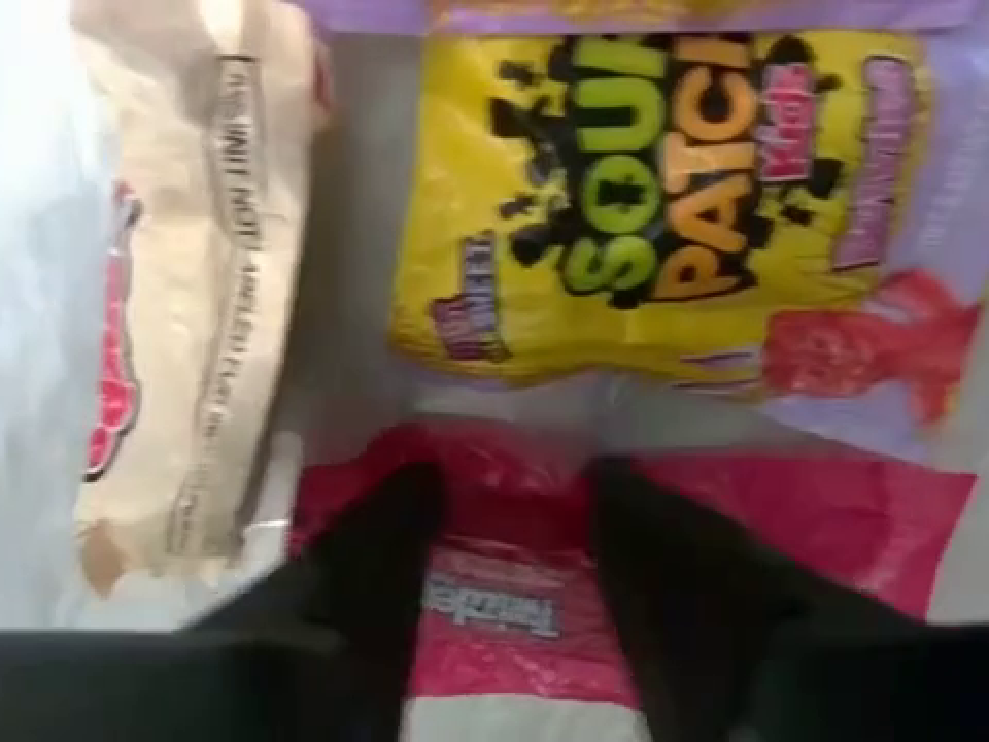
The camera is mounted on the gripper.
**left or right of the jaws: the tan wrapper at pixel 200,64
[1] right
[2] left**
[2] left

